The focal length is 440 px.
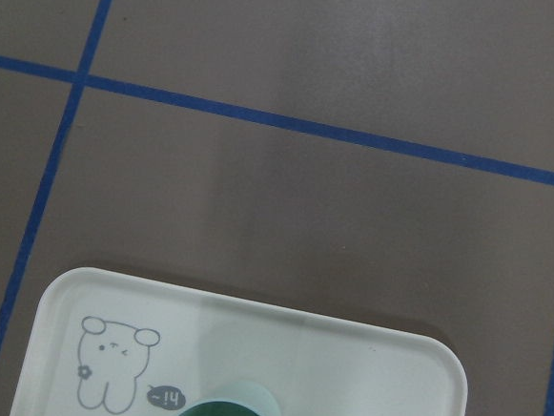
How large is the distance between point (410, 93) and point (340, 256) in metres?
0.137

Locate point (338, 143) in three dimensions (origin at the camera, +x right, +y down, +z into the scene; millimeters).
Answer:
(48, -50, 339)

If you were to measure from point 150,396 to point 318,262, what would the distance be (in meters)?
0.155

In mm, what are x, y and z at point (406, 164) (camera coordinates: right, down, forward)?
(99, -33, 334)

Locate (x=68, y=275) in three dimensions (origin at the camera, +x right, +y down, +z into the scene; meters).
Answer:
(-0.153, 0.049, 0.326)

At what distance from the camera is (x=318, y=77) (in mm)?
346

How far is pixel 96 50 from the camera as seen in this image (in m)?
0.358

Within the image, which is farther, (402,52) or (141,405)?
(402,52)

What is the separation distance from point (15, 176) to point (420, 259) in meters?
0.320

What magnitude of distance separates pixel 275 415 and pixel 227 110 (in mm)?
228

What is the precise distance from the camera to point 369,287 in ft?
1.068

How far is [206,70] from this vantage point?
1.151 ft

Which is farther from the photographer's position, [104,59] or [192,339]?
[104,59]

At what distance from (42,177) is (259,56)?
0.196m

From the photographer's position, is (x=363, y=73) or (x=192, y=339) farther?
(x=363, y=73)

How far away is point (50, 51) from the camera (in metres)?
0.360

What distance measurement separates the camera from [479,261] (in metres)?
0.324

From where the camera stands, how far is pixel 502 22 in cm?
34.3

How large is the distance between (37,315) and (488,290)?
33.1cm

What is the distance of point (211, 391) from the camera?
0.318 m

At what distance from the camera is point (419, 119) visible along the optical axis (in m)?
0.338
